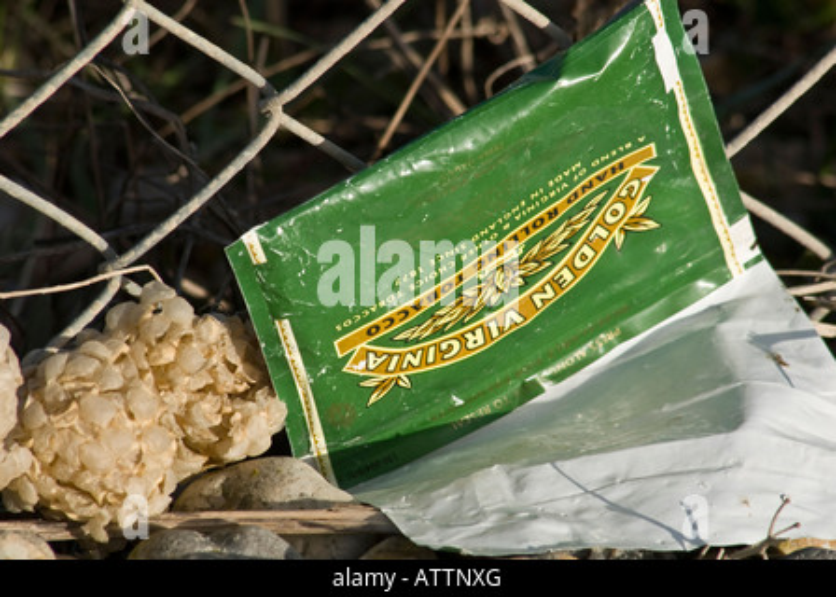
Operator: How far from the camera would you say the pebble located at (277, 495) is (mm)? A rough figure will do. Tell me briefly.
Robot: 474 mm or so.
